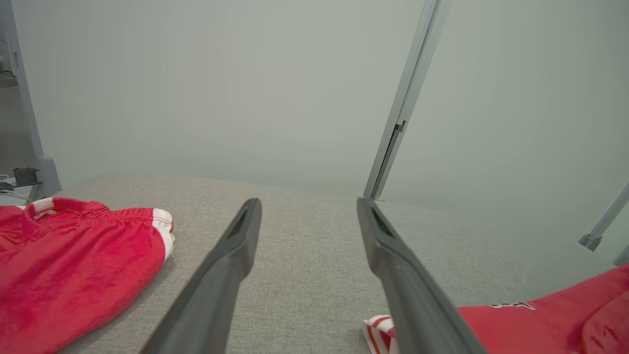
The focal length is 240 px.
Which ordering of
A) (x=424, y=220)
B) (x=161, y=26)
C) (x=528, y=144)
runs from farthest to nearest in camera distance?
(x=528, y=144)
(x=161, y=26)
(x=424, y=220)

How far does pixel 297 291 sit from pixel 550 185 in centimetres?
107.3

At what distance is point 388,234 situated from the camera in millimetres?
83

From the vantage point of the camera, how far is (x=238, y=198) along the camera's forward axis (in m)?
0.399

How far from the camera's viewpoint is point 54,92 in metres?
0.595

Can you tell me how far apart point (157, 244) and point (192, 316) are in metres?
0.209

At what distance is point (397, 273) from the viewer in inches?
2.76

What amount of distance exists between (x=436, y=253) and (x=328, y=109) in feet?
1.572

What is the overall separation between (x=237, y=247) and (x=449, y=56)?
2.605ft

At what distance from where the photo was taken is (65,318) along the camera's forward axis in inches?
6.56

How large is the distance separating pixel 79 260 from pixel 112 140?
624mm

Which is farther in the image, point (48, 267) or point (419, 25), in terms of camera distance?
point (419, 25)

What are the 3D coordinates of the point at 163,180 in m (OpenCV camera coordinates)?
(-0.269, -0.014, 0.427)

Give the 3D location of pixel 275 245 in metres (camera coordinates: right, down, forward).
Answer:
(-0.048, 0.071, 0.302)

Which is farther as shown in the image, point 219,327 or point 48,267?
point 48,267

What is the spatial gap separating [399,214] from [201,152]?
570mm

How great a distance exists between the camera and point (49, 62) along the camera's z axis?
56.3 cm

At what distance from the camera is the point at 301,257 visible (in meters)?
0.289

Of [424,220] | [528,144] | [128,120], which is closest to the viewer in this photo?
[424,220]

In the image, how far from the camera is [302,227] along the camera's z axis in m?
0.348

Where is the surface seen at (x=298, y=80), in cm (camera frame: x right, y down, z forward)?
(-4.1, -28.7, 64.0)

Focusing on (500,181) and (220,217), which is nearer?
(220,217)

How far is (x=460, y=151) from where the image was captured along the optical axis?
0.773m
